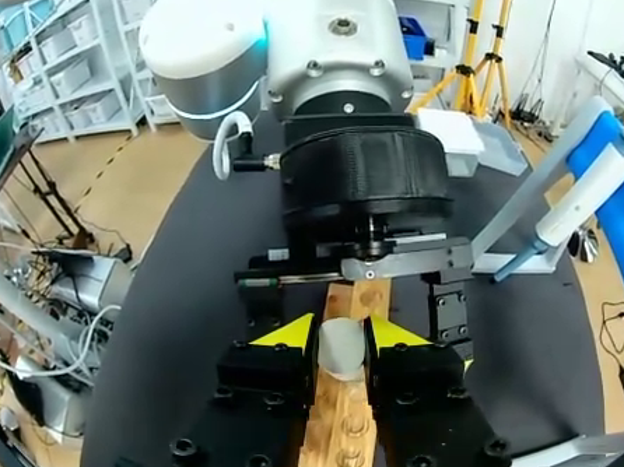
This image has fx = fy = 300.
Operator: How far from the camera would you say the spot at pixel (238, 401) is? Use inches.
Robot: ~3.2 inches.
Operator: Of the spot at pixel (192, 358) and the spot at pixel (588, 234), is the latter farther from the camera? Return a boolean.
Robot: True
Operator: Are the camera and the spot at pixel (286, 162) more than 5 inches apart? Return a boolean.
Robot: False
